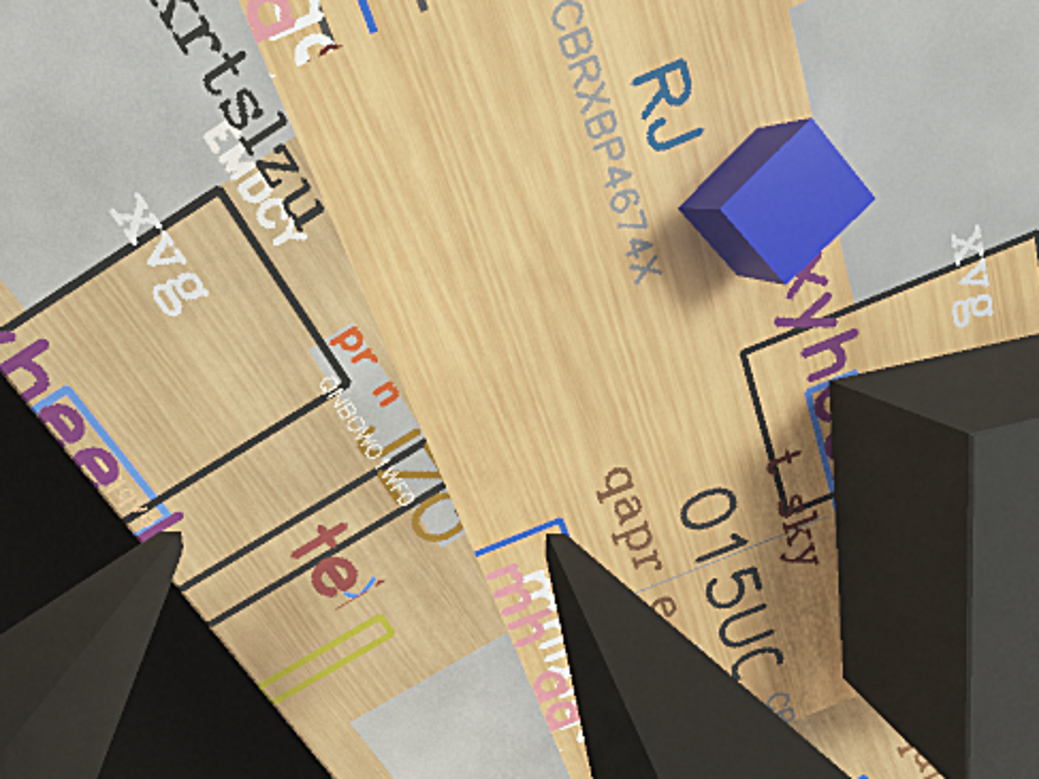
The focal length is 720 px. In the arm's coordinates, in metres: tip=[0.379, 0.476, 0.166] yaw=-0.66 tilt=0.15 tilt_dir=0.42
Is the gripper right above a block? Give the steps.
Block: pixel (777, 201)
Spot straight below the gripper: (363, 428)
Offset right in the picture ~ 0.112 m
Offset up in the picture ~ 0.071 m
Picture right, in the arm's axes = (cos(yaw), sin(yaw)) = (cos(-0.66), sin(-0.66)) = (0.790, -0.613)
Picture up, in the arm's axes = (-sin(yaw), cos(yaw)) = (0.613, 0.790)
Move = offset right * picture right + offset up * picture up = 0.112 * (0.790, -0.613) + 0.071 * (0.613, 0.790) = (0.132, -0.013) m
New position = tip + move = (0.379, 0.476) + (0.132, -0.013) = (0.511, 0.463) m
Length of the move = sqrt(0.132**2 + (-0.013)**2) = 0.133 m
Lined up (within 0.02 m)? 0.133 >= 0.02, so no
